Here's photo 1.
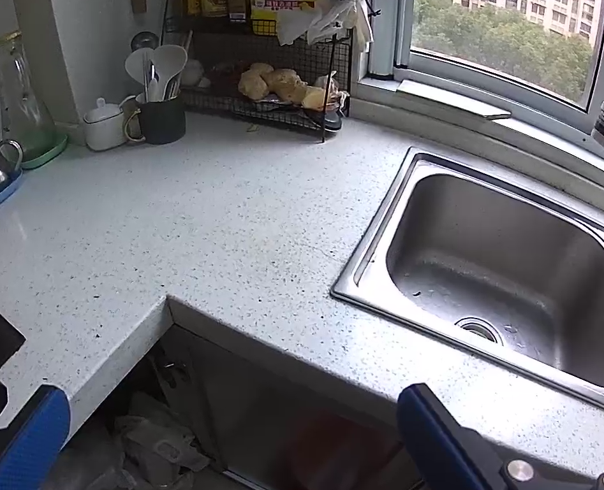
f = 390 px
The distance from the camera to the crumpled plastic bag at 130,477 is 55.0 cm.
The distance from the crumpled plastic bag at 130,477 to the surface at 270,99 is 73.3 cm.
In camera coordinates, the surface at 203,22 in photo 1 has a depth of 68.7 cm.
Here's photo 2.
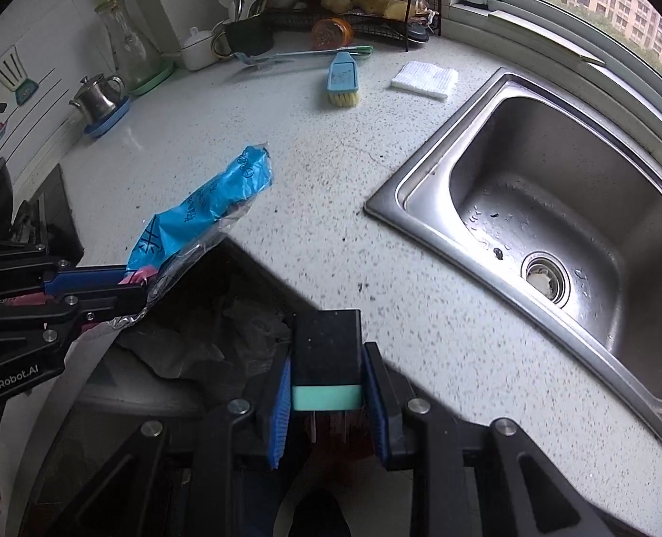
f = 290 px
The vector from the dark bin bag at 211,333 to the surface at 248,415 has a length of 60.8 cm.
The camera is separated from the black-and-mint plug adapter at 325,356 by 9.9 cm.
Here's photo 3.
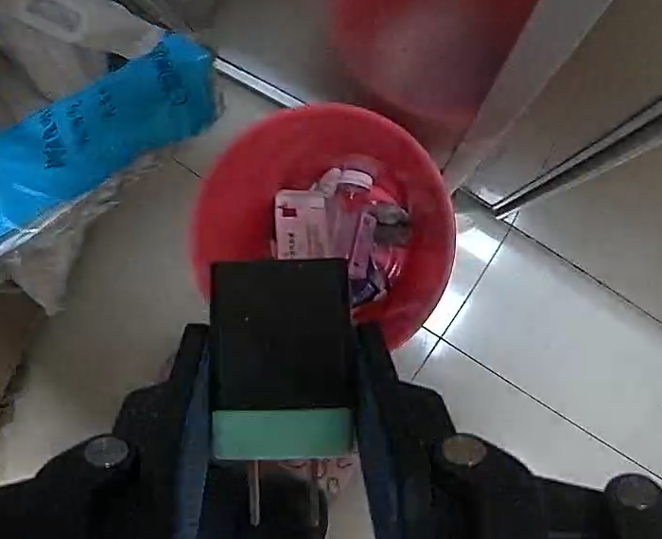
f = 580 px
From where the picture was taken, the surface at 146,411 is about 8.8 cm away.
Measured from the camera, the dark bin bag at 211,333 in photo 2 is 61.2 cm away.
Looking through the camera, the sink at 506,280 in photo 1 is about 69.4 cm away.
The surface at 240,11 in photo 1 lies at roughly 65.0 cm from the camera.
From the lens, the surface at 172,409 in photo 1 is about 70.1 cm away.
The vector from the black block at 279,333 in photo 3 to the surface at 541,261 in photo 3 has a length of 64.4 cm.
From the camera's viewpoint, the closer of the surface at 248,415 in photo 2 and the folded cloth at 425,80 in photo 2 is the surface at 248,415 in photo 2.
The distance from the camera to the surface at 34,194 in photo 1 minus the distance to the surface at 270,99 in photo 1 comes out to -14.3 cm.
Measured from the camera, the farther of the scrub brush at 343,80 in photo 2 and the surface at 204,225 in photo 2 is the scrub brush at 343,80 in photo 2.
